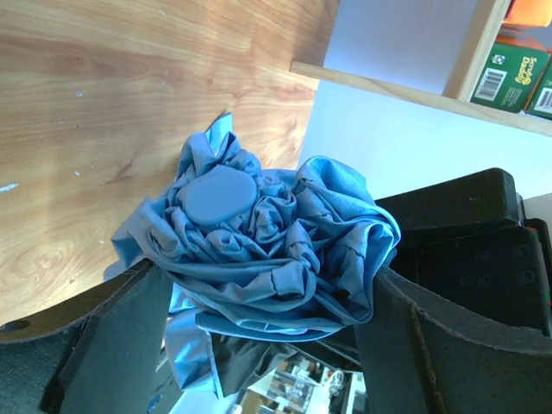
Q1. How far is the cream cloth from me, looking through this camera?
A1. I can't answer that: there isn't a cream cloth in the photo.

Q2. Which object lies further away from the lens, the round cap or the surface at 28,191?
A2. The surface at 28,191.

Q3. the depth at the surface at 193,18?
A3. About 24.3 centimeters.

